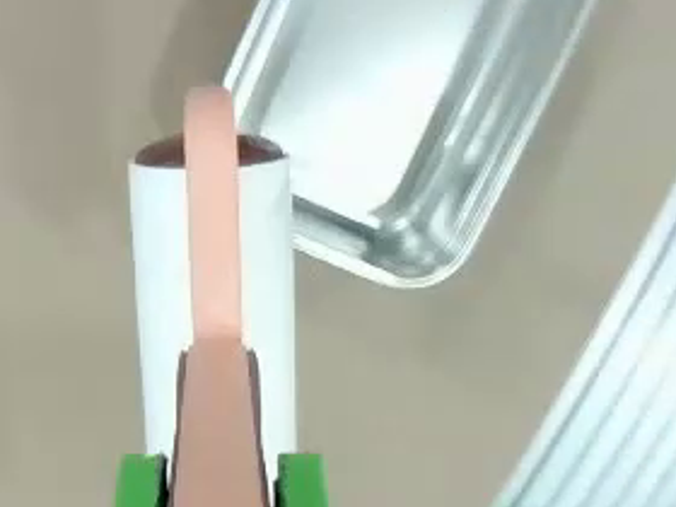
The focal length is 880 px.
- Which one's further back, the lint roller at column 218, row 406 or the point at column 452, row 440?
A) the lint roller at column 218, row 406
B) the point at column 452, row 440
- B
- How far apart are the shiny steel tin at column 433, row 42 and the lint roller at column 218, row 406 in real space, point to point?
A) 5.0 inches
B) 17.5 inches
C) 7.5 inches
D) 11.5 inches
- D
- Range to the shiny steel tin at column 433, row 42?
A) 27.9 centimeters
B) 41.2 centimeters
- B
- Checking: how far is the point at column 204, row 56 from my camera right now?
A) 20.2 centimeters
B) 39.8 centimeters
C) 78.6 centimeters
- B
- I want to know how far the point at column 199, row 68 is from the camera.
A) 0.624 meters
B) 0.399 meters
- B
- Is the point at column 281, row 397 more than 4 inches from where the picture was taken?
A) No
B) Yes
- B
